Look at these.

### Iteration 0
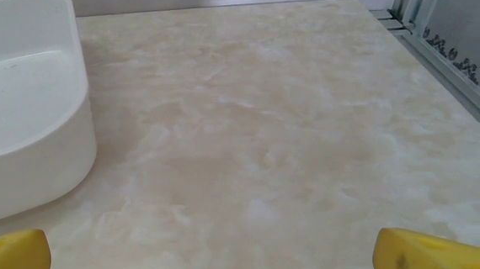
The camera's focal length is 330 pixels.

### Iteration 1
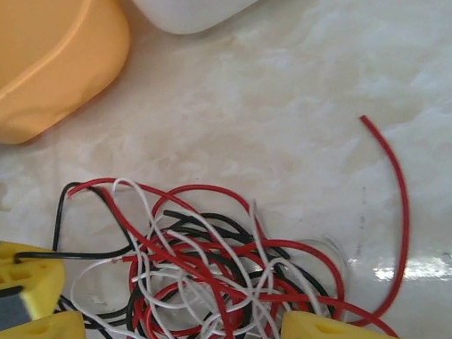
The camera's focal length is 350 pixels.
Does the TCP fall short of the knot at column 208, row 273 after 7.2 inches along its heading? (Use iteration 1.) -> no
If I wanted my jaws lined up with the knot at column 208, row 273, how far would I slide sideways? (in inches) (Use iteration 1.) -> right 0.6
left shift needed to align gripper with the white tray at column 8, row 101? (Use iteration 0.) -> yes
